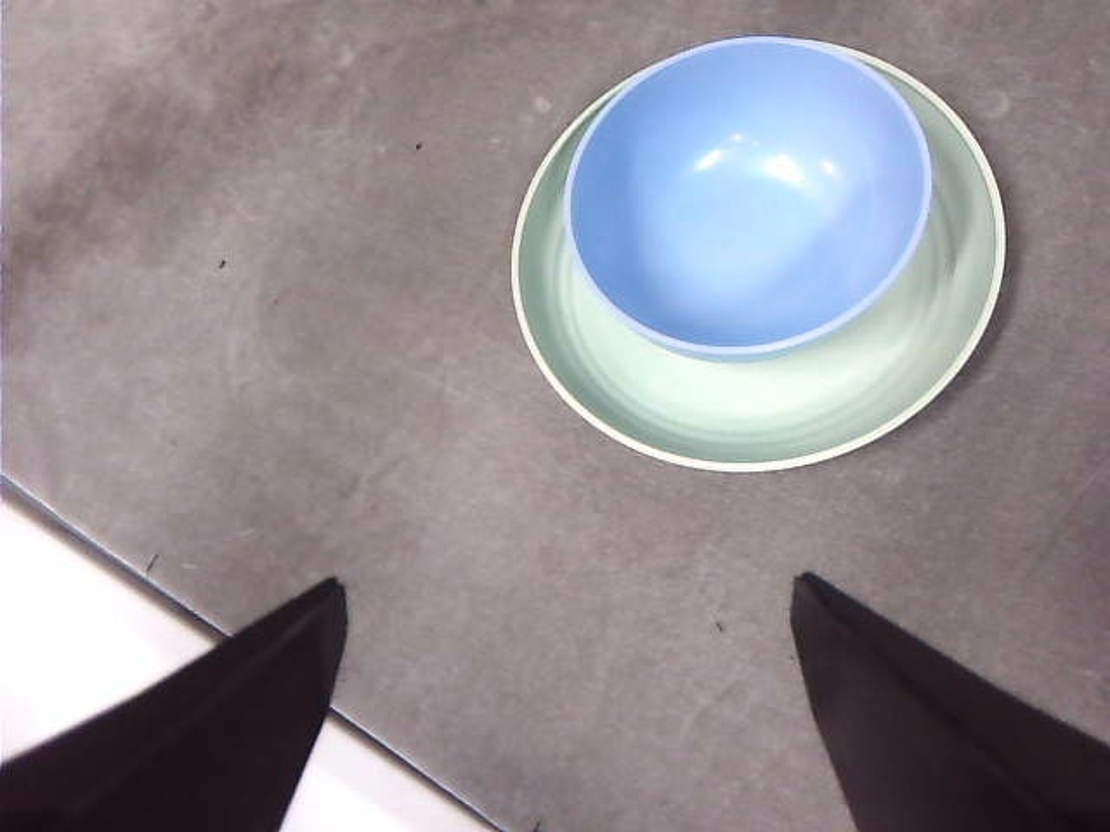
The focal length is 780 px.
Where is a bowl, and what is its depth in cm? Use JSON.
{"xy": [750, 189], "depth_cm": 36.6}
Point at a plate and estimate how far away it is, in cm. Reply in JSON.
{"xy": [731, 408], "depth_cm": 33.3}
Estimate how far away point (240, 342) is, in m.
0.400
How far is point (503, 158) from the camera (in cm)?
39.9
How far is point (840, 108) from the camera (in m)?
0.325
